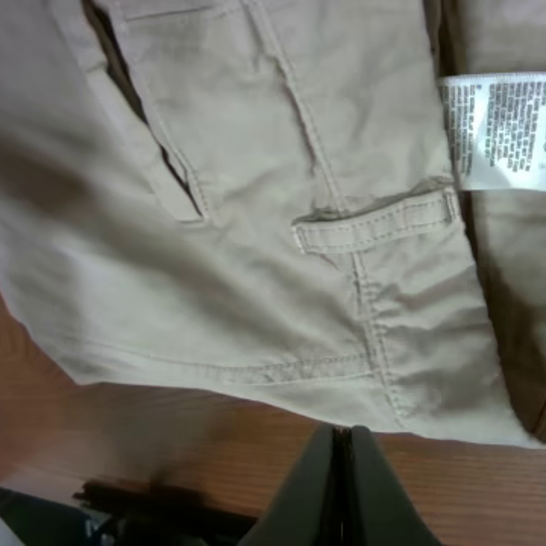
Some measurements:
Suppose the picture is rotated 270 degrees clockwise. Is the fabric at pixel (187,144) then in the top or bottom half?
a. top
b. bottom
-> b.
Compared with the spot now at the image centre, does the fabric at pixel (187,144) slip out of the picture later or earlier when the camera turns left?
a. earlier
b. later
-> b.
